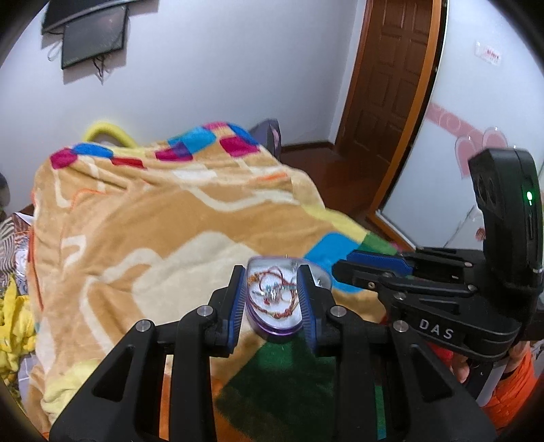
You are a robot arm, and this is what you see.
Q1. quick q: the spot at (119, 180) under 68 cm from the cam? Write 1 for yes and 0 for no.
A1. 1

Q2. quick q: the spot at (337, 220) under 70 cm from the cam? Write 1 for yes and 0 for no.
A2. 1

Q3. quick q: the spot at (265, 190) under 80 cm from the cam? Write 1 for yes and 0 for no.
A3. 1

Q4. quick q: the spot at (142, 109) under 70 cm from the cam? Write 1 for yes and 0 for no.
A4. 0

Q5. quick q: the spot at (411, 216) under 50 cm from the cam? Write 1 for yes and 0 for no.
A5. 0

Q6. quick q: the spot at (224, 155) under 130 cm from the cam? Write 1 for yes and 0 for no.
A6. 1

